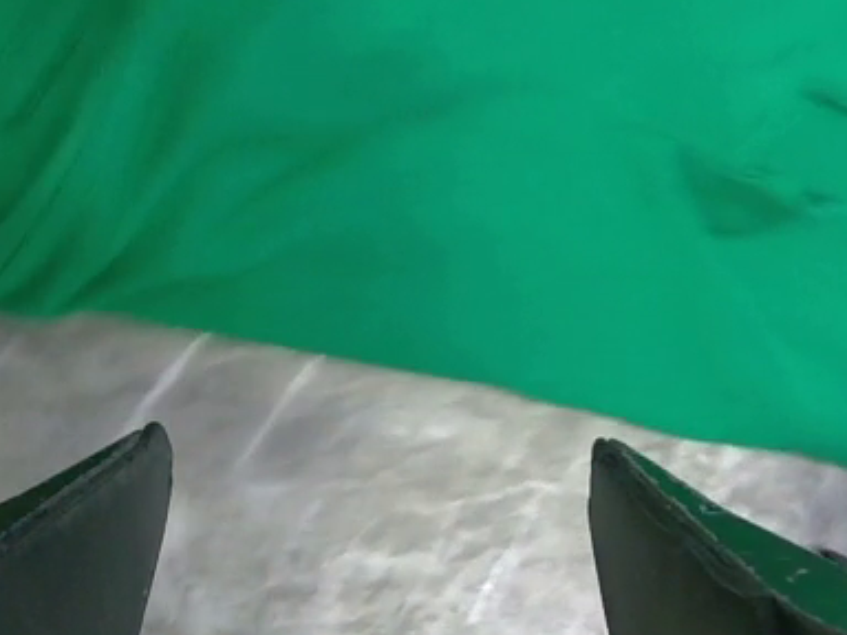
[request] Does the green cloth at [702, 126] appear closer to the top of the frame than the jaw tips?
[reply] yes
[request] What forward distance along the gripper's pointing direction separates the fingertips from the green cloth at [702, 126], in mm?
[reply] 149 millimeters
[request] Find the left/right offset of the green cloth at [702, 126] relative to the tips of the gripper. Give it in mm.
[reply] right by 96 millimeters
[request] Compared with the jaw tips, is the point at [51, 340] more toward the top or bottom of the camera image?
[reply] top
